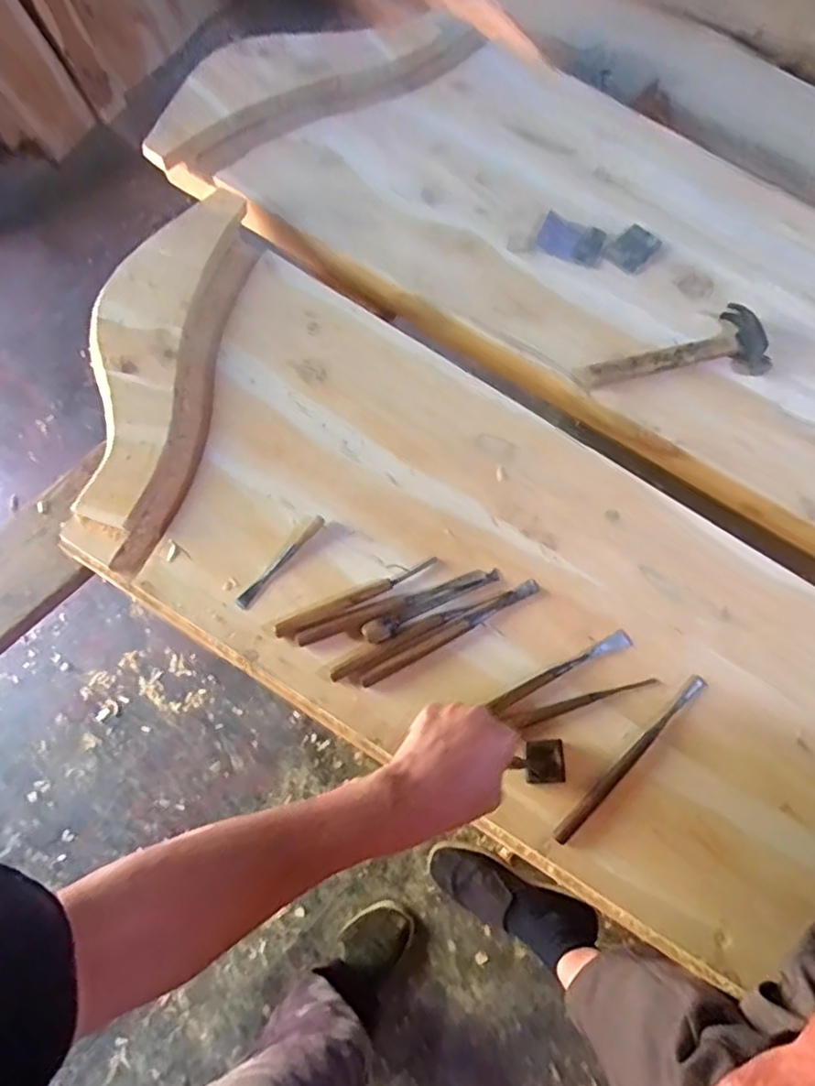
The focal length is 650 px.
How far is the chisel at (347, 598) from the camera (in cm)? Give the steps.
Edges: (274, 634), (439, 561)
Real size ≈ 23.1 cm
Size in the image = sqrt((439 - 274)^2 + (634 - 561)^2) = 180 px
Depth = focal length * real size / size in the image = 650 * 23.1 / 180 = 83.4 cm
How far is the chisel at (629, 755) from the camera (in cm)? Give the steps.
Edges: (701, 677), (556, 841)
Real size ≈ 25.6 cm
Size in the image = sqrt((701 - 556)^2 + (841 - 677)^2) = 219 px
Depth = focal length * real size / size in the image = 650 * 25.6 / 219 = 76.0 cm
